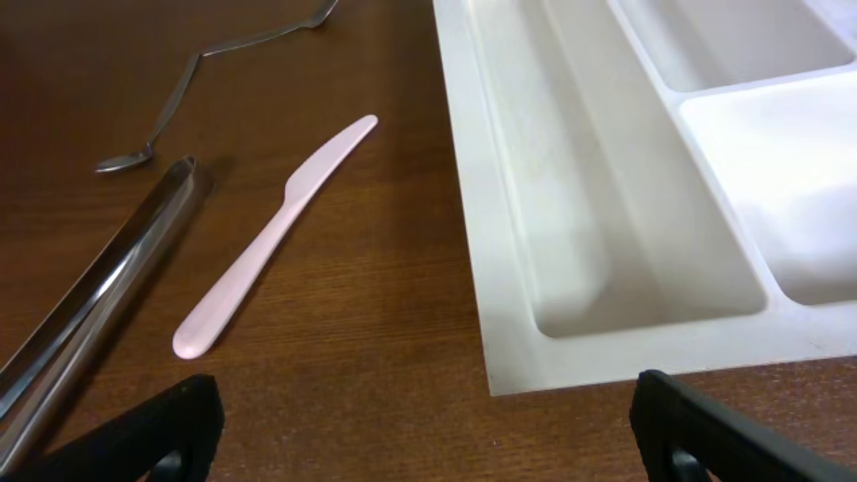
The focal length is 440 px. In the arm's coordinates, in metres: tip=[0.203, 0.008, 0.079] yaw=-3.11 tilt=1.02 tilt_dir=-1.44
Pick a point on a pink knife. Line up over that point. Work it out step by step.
Pink knife: at (206, 320)
Going straight down, the gripper lands at: (464, 449)
Error right in the picture ≈ -0.128 m
Error up in the picture ≈ 0.059 m
Picture right, in the arm's axes = (cos(yaw), sin(yaw)) = (cos(-3.11), sin(-3.11)) = (-1.000, -0.032)
Picture up, in the arm's axes = (-sin(yaw), cos(yaw)) = (0.032, -1.000)
Move = error right × picture right + error up × picture up = -0.128 × (-1.000, -0.032) + 0.059 × (0.032, -1.000) = (0.130, -0.055) m
Goal = tip + move = (0.203, 0.008) + (0.130, -0.055) = (0.333, -0.047) m
Distance to move = √(0.130² + (-0.055)²) = 0.141 m
Lined up before the move (within 0.02 m)? 0.141 ≥ 0.02, so no
